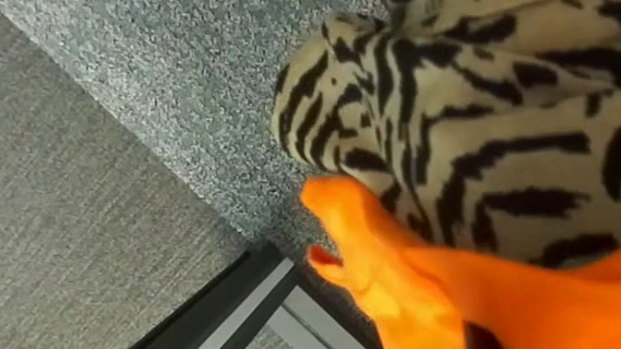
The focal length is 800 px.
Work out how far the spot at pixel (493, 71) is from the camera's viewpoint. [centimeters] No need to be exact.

The depth is 17 cm.

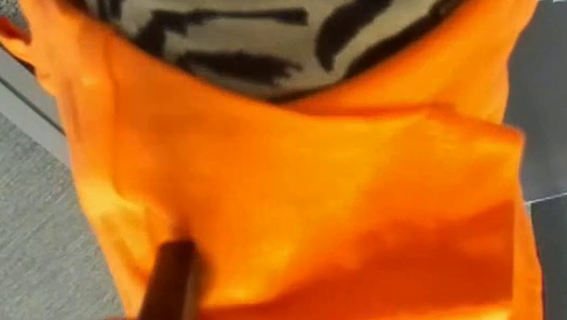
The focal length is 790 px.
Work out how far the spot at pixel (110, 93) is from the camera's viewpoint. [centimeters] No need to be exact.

The depth is 16 cm.

